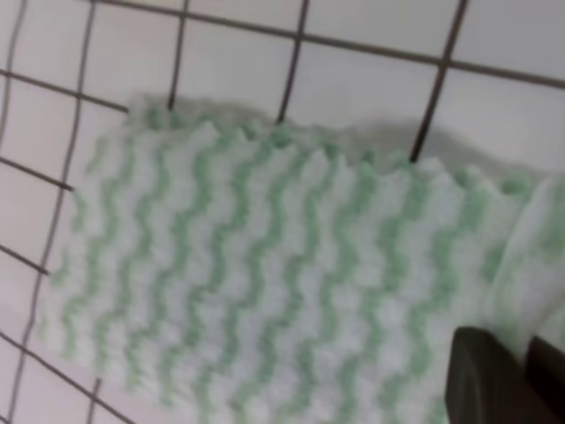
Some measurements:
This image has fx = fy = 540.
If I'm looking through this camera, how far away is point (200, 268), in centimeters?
18 centimeters
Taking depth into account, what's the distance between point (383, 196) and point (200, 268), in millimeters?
65 millimeters
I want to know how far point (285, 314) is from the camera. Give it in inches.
7 inches
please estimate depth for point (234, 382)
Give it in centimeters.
18 centimeters
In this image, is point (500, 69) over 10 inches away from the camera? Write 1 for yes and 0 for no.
0
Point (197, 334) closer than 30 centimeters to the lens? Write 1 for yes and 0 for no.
1
